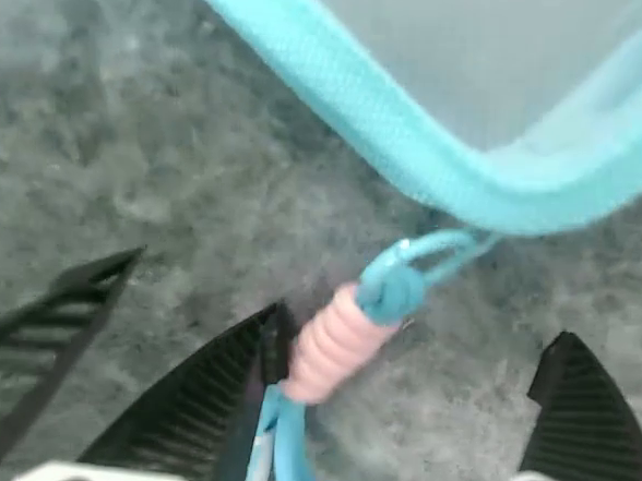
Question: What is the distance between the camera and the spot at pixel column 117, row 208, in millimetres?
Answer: 111

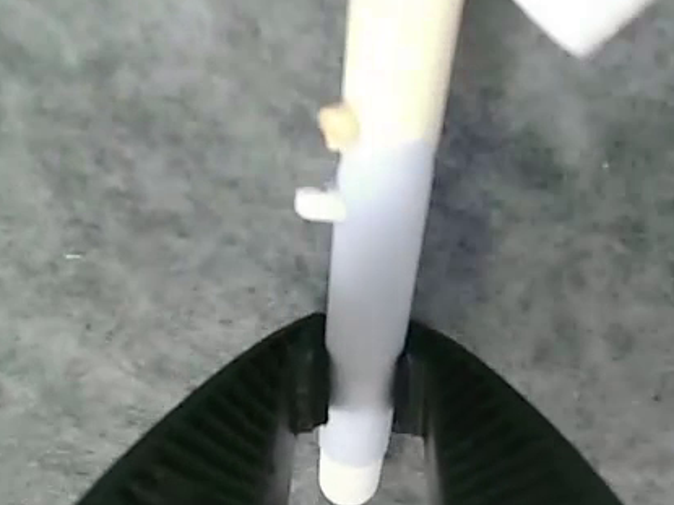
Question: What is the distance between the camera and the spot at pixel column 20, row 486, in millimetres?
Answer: 163

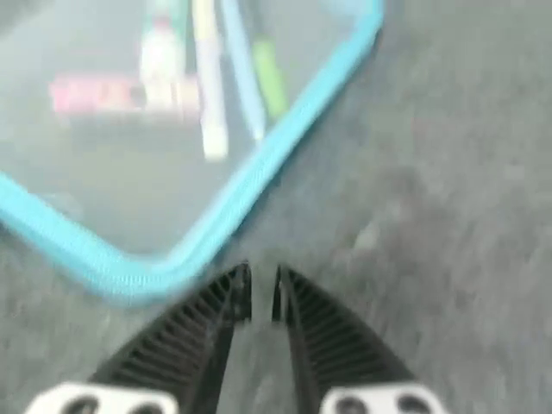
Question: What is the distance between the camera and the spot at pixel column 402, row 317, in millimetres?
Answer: 168

